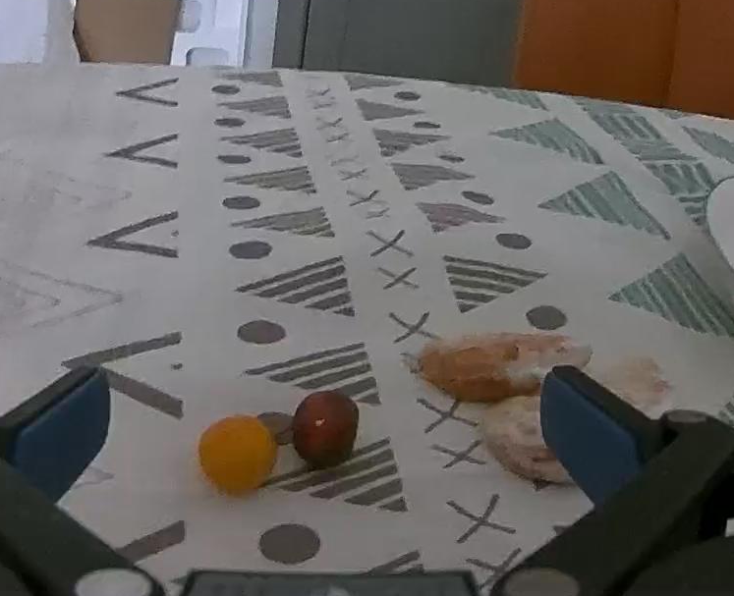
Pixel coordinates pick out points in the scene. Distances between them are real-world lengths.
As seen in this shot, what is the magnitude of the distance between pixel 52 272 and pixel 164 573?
0.152 meters

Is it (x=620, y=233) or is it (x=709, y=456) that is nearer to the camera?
(x=709, y=456)

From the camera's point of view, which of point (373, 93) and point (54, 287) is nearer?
point (54, 287)

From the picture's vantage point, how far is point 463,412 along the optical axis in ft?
0.901

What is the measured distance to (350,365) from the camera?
0.285 metres

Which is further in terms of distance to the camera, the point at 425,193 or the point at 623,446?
the point at 425,193

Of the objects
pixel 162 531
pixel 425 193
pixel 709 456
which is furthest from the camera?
pixel 425 193

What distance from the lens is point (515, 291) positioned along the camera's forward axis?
13.24 inches

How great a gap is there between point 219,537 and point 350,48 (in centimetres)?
164.4

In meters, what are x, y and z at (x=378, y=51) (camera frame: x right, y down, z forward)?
(0.032, -0.603, 1.726)

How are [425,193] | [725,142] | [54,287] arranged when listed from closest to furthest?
[54,287] < [425,193] < [725,142]

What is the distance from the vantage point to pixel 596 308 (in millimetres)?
332

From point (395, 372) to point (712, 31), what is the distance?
76.0 centimetres

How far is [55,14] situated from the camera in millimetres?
1416

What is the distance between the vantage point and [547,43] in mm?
706

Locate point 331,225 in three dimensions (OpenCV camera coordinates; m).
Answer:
(-0.017, -0.035, 0.352)

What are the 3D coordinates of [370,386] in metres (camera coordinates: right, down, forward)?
(0.002, 0.034, 0.278)

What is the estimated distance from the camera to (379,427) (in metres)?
0.263

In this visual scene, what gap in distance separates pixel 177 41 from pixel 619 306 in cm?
152.5

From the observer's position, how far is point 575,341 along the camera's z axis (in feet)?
0.957

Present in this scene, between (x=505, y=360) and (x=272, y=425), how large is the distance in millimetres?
89

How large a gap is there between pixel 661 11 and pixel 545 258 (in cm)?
60.3

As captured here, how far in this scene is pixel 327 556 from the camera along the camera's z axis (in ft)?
0.712
